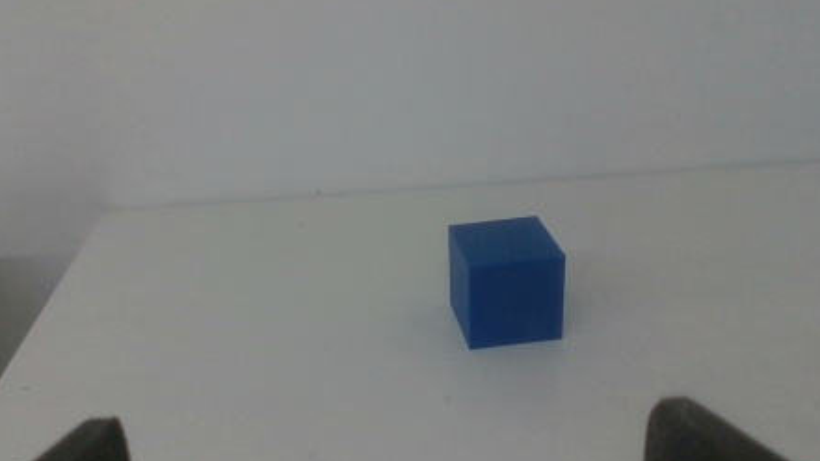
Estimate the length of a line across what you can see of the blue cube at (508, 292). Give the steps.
Real span: about 6.7 cm
Endpoints: (501, 220), (514, 343)
Span in the image = sqrt((514 - 501)^2 + (343 - 220)^2) = 124 px
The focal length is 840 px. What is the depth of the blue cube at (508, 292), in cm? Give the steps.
Depth = focal length * real span / span in the image = 840 * 6.7 / 124 = 45.4 cm
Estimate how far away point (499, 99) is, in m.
0.621
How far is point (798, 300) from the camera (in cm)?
46.7
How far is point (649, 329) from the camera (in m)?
0.454
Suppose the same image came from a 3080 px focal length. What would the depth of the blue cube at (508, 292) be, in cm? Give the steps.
Depth = focal length * real span / span in the image = 3080 * 6.7 / 124 = 166.4 cm
